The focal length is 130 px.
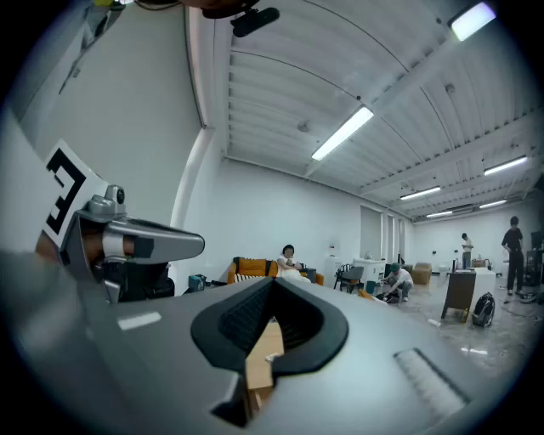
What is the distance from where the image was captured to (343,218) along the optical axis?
3.324m

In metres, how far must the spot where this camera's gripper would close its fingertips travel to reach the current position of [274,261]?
2.629

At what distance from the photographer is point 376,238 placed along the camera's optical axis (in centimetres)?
359.3

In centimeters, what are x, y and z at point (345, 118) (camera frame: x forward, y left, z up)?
(148.1, -105.2, 140.2)

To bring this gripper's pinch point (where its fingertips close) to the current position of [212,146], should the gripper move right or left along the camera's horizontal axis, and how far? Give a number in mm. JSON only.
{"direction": "left", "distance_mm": 971}

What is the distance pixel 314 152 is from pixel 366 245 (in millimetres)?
3350

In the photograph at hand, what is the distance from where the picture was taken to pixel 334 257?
108.87 inches

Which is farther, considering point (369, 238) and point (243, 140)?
point (369, 238)

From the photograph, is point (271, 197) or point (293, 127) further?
point (271, 197)

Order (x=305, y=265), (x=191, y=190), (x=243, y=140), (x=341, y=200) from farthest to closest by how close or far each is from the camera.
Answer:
(x=341, y=200) > (x=305, y=265) > (x=243, y=140) > (x=191, y=190)

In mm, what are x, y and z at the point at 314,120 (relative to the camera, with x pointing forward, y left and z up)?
(1652, -625, 1429)

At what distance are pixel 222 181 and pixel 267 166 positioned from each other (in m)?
1.049

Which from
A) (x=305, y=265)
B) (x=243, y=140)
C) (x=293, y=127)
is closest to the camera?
(x=293, y=127)

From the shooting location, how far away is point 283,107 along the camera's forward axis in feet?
5.007

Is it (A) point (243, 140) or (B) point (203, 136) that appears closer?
(B) point (203, 136)

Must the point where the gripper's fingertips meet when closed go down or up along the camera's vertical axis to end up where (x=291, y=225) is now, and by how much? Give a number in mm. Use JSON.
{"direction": "down", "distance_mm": 216}

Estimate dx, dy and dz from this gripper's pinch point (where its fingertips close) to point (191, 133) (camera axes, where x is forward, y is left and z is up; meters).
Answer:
(1.246, 1.075, 1.106)

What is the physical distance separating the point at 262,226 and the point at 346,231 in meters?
2.349

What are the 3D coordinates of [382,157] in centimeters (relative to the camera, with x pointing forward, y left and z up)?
(200.7, -218.2, 113.5)

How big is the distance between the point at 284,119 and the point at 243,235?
224.7 cm

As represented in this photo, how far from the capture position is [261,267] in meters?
2.364

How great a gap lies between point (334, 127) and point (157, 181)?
2.431 meters

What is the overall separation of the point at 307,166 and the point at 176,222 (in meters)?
2.810

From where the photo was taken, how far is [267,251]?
2642mm

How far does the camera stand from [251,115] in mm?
1735

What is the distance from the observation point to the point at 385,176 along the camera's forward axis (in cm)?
253.5

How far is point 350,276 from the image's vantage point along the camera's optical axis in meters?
2.084
